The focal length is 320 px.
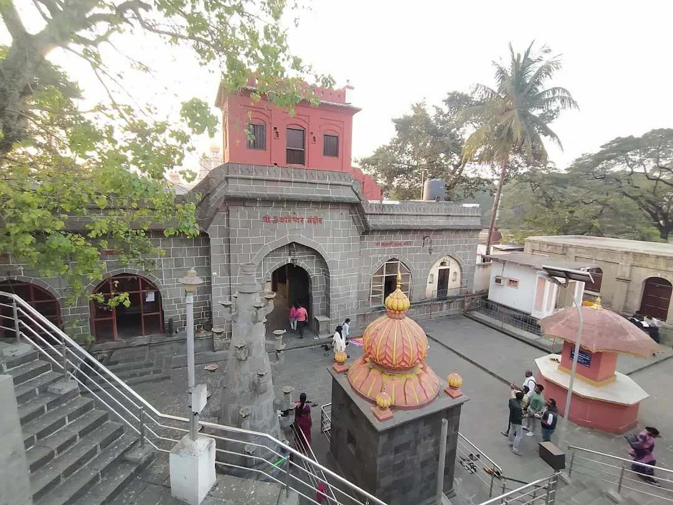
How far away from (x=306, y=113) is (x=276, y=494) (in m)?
12.7

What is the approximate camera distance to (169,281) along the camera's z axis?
10727mm

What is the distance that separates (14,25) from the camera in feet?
18.0

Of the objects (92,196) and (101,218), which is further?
(101,218)

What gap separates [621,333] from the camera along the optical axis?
7793mm

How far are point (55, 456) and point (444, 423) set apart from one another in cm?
494

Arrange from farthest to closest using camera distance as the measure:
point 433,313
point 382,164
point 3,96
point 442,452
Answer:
point 382,164, point 433,313, point 3,96, point 442,452

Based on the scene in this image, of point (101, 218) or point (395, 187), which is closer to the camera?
point (101, 218)

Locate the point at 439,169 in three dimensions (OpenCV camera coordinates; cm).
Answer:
(696, -557, 2186)

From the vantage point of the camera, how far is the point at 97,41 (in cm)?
639

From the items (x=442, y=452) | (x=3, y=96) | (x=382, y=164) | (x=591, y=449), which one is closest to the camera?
(x=442, y=452)

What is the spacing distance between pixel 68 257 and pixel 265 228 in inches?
215

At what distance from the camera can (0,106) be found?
566 centimetres

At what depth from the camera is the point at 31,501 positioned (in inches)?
130

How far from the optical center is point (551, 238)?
63.8 feet

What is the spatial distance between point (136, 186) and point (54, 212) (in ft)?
17.5

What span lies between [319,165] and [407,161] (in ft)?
36.1

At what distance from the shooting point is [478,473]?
6492mm

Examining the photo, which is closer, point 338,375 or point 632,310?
point 338,375

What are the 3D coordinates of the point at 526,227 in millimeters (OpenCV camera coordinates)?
(14535, -1933, 24828)

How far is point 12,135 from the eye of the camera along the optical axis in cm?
618

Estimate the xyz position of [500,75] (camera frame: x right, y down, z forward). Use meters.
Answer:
(9.19, -9.92, 18.20)

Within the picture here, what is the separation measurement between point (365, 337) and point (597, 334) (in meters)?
6.27
